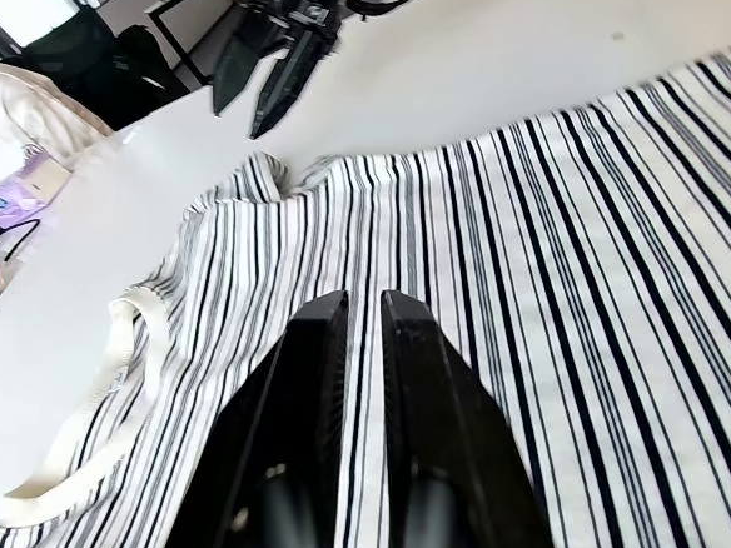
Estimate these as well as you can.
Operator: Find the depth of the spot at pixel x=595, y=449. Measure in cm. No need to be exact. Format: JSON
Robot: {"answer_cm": 13}
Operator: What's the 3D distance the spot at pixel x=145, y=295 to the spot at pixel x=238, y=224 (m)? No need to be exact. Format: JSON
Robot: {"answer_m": 0.09}
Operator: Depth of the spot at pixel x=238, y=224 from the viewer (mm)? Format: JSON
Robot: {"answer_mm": 321}
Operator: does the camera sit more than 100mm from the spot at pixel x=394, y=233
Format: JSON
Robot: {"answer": true}
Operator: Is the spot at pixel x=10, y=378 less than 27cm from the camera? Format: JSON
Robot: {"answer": false}
